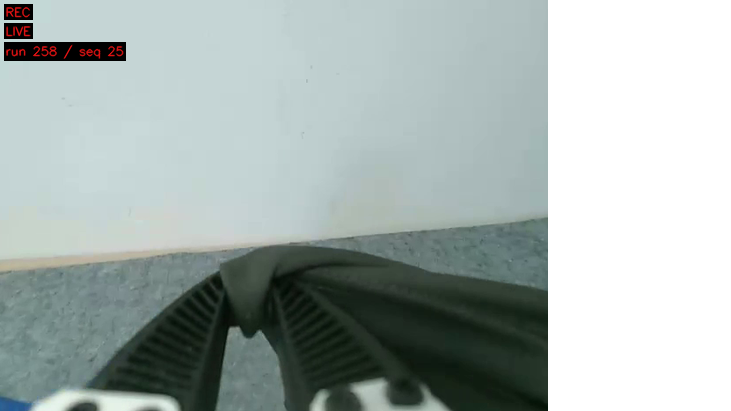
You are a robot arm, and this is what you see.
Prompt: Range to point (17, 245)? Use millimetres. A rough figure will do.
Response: 442 mm

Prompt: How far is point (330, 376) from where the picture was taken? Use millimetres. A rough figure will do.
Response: 84 mm

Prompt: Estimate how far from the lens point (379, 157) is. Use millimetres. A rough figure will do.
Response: 409 mm

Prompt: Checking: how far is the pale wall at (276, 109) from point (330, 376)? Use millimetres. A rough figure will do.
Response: 315 mm

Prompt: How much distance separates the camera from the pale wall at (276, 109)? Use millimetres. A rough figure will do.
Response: 373 mm

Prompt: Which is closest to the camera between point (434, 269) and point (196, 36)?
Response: Point (196, 36)

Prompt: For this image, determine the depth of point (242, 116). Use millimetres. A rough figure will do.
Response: 375 mm

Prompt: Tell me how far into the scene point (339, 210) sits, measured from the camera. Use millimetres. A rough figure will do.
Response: 444 mm

